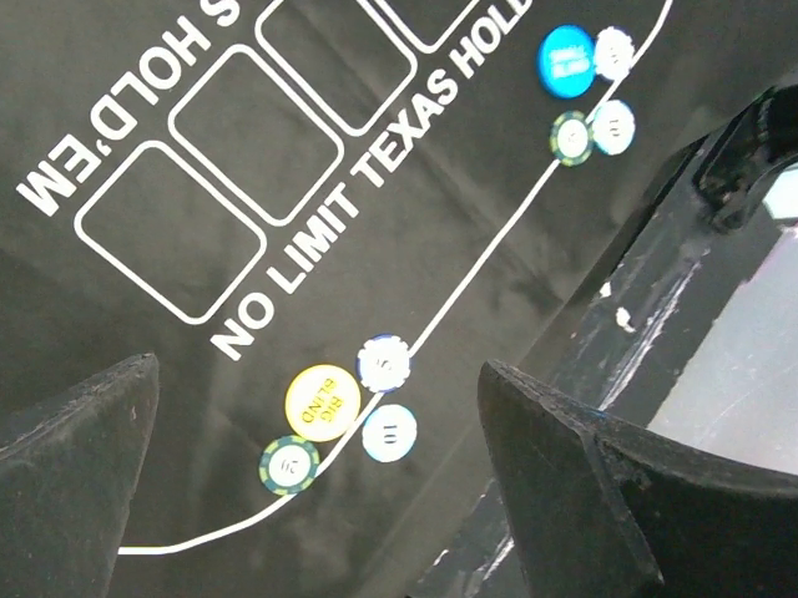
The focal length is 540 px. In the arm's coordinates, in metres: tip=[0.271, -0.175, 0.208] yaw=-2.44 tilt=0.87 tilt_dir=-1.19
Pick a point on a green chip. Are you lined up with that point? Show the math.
Green chip: at (288, 467)
Going straight down, the gripper lands at: (213, 313)
Offset right in the image ≈ 0.047 m
Offset up in the image ≈ -0.102 m
Image right, in the arm's axes = (cos(yaw), sin(yaw)) = (cos(-2.44), sin(-2.44)) = (-0.764, -0.645)
Image up, in the arm's axes = (-sin(yaw), cos(yaw)) = (0.645, -0.764)
Move = offset right * image right + offset up * image up = 0.047 * (-0.764, -0.645) + (-0.102) * (0.645, -0.764) = (-0.102, 0.048) m
Goal = tip + move = (0.271, -0.175) + (-0.102, 0.048) = (0.169, -0.127) m
Length of the move = sqrt((-0.102)^2 + 0.048^2) = 0.113 m
Lined up (within 0.02 m)? 0.113 >= 0.02, so no
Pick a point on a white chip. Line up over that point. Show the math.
White chip: at (383, 358)
Going straight down, the gripper lands at: (213, 313)
Offset right in the image ≈ 0.114 m
Offset up in the image ≈ -0.034 m
Image right, in the arm's axes = (cos(yaw), sin(yaw)) = (cos(-2.44), sin(-2.44)) = (-0.764, -0.645)
Image up, in the arm's axes = (-sin(yaw), cos(yaw)) = (0.645, -0.764)
Move = offset right * image right + offset up * image up = 0.114 * (-0.764, -0.645) + (-0.034) * (0.645, -0.764) = (-0.109, -0.048) m
Goal = tip + move = (0.271, -0.175) + (-0.109, -0.048) = (0.162, -0.223) m
Length of the move = sqrt((-0.109)^2 + (-0.048)^2) = 0.119 m
Lined up already (within 0.02 m)? 0.119 >= 0.02, so no
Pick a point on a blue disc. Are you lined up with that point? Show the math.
Blue disc: at (566, 49)
Going straight down, the gripper lands at: (213, 313)
Offset right in the image ≈ 0.258 m
Offset up in the image ≈ 0.189 m
Image right, in the arm's axes = (cos(yaw), sin(yaw)) = (cos(-2.44), sin(-2.44)) = (-0.764, -0.645)
Image up, in the arm's axes = (-sin(yaw), cos(yaw)) = (0.645, -0.764)
Move = offset right * image right + offset up * image up = 0.258 * (-0.764, -0.645) + 0.189 * (0.645, -0.764) = (-0.075, -0.311) m
Goal = tip + move = (0.271, -0.175) + (-0.075, -0.311) = (0.196, -0.486) m
Length of the move = sqrt((-0.075)^2 + (-0.311)^2) = 0.320 m
Lined up (within 0.02 m)? 0.320 >= 0.02, so no
